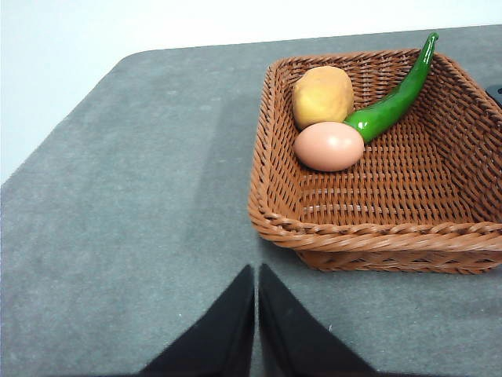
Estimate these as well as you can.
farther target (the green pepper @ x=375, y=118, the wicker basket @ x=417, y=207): the green pepper
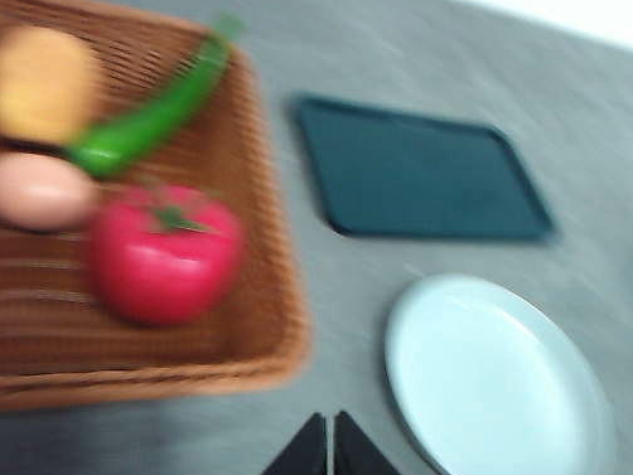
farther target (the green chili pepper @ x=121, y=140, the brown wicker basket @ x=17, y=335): the green chili pepper
